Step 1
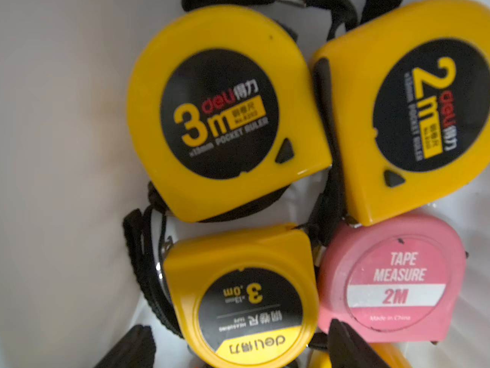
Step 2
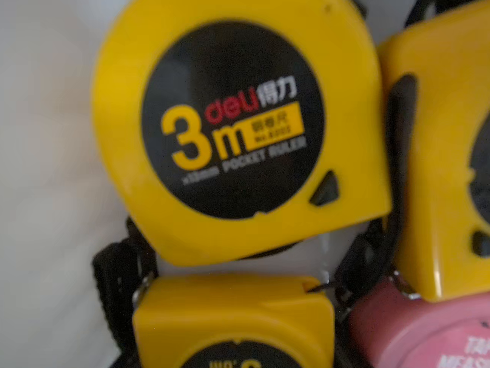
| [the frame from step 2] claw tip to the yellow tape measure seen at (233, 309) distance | 3.5 centimetres |
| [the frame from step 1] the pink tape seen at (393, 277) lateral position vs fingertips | right by 6.1 centimetres |
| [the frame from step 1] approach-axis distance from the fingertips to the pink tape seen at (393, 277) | 1.4 centimetres |
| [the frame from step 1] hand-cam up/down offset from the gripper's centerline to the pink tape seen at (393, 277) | up by 1.3 centimetres |
